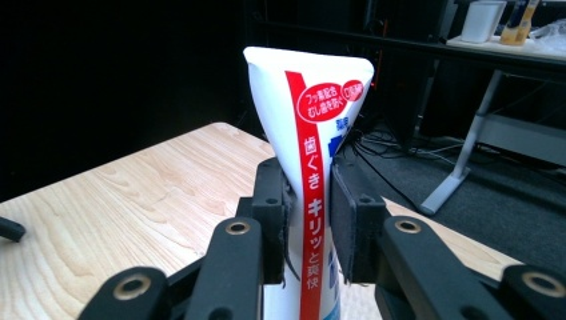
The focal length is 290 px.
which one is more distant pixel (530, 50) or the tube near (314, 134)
pixel (530, 50)

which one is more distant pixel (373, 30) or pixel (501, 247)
pixel (373, 30)

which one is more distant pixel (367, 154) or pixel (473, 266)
pixel (367, 154)

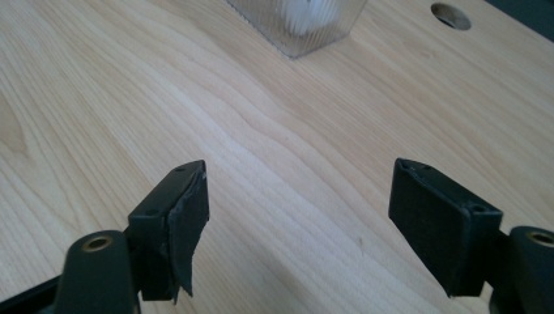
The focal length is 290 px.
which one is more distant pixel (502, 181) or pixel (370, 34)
pixel (370, 34)

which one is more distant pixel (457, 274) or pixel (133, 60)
pixel (133, 60)

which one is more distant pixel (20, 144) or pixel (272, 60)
pixel (272, 60)

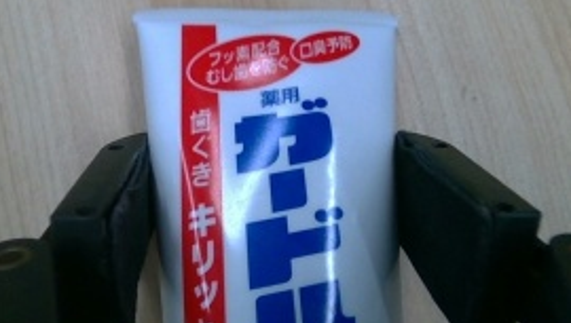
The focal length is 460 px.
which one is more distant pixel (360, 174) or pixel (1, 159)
pixel (1, 159)

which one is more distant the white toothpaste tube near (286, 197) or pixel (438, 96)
pixel (438, 96)

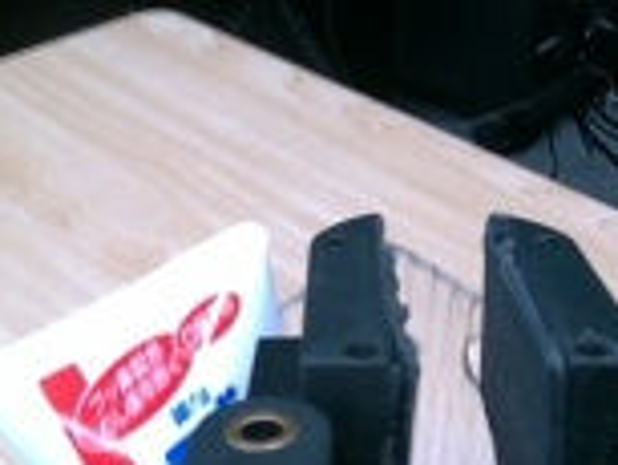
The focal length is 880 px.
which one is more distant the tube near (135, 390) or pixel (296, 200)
pixel (296, 200)

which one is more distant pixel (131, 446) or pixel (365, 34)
pixel (365, 34)

